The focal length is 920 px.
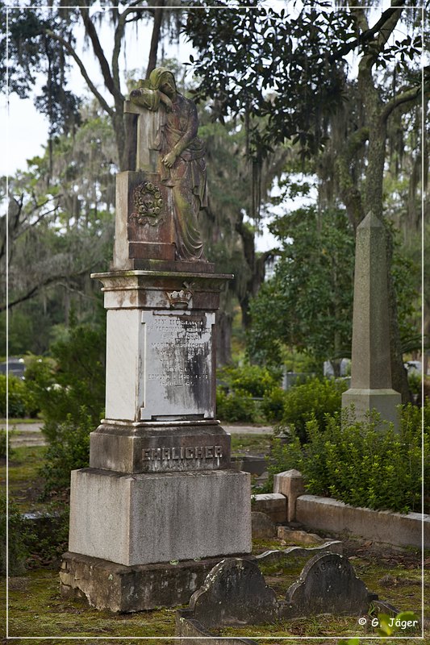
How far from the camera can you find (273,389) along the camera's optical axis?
2186 centimetres

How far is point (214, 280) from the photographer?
7.67 m

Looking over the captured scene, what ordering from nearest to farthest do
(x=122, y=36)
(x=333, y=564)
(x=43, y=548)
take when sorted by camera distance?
(x=333, y=564)
(x=43, y=548)
(x=122, y=36)

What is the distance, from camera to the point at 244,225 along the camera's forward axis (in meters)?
37.2

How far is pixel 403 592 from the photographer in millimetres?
7449

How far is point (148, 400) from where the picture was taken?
7.31m

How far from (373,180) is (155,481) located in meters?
9.76

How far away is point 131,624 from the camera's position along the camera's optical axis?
21.3 ft

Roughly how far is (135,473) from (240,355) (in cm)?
3596

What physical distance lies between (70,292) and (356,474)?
19.5 metres

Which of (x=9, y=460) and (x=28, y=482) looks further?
(x=9, y=460)

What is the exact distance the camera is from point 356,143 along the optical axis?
18.2 meters

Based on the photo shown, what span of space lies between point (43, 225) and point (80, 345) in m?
18.5

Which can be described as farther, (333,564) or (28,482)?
(28,482)

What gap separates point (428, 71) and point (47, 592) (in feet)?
36.1

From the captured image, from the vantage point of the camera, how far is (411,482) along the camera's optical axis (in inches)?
364

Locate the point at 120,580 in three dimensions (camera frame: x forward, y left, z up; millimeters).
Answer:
(6758, 691, -1888)

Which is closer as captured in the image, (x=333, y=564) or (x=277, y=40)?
(x=333, y=564)

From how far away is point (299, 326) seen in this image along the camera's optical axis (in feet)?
75.5

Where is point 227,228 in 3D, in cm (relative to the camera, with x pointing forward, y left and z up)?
(3491, -49, 356)

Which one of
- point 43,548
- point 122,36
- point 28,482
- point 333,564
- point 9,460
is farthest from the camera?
point 122,36

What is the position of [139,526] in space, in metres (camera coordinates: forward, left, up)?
(6.98, 0.57, -1.54)

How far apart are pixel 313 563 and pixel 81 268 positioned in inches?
850
